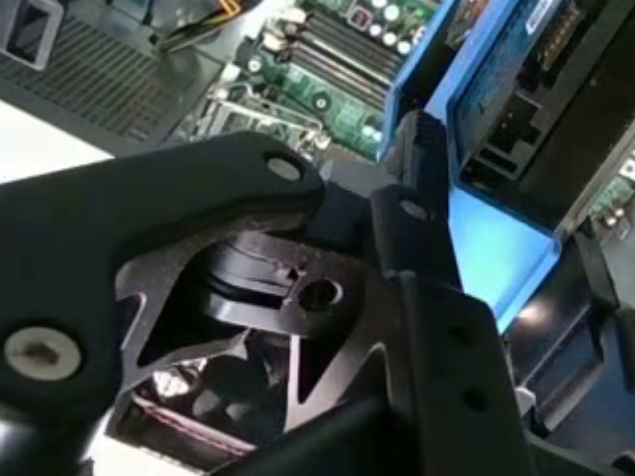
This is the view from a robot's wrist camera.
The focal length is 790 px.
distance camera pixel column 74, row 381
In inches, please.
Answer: About 2.8 inches from the camera.
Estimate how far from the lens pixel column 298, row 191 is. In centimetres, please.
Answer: Maybe 10.9 centimetres.
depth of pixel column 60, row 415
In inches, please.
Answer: Looks like 2.7 inches.
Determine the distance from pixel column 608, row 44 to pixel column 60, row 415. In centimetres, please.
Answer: Somewhere around 10.7 centimetres.
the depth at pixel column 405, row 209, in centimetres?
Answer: Around 12.0 centimetres.
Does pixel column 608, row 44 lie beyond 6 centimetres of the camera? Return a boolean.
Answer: true
